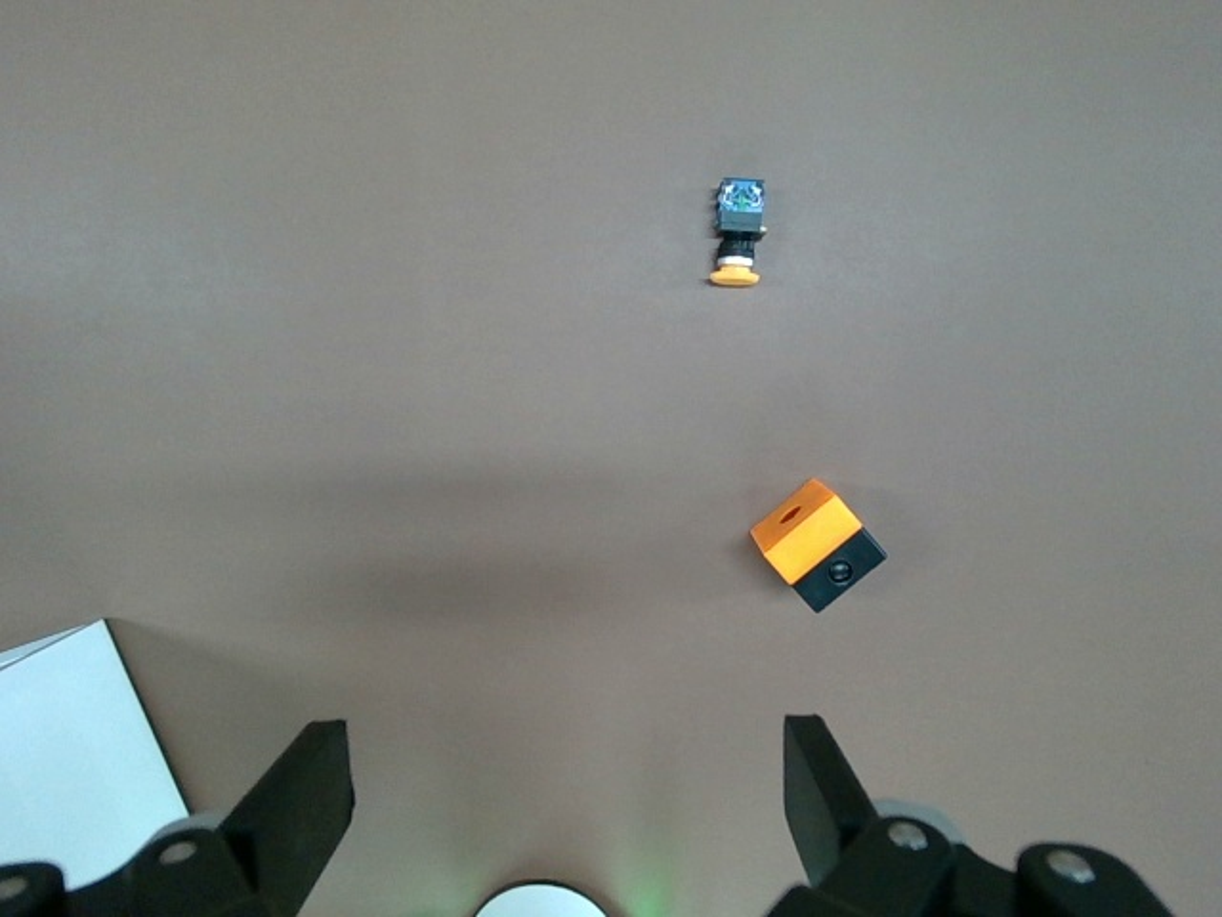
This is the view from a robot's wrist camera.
> Edge to edge, how wide is the block at <812, 539>? Roughly is fine.
70 millimetres.
